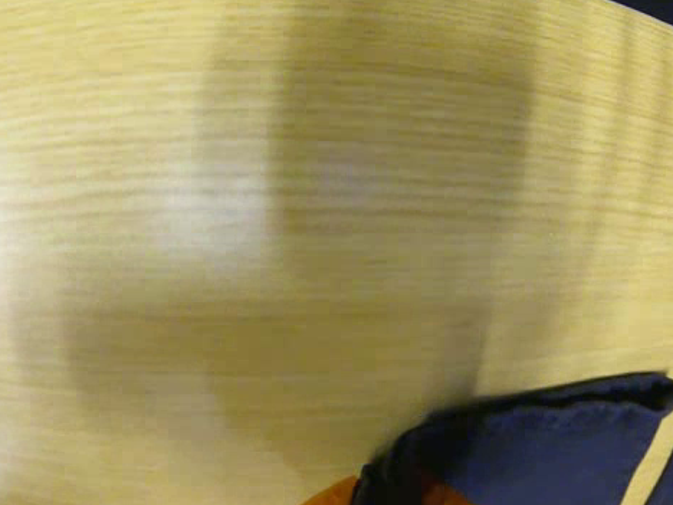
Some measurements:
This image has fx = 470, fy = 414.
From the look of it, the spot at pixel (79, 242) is 4.4 inches from the camera.
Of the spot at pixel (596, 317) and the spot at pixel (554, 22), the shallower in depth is the spot at pixel (554, 22).
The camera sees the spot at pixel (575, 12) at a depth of 4.3 inches.
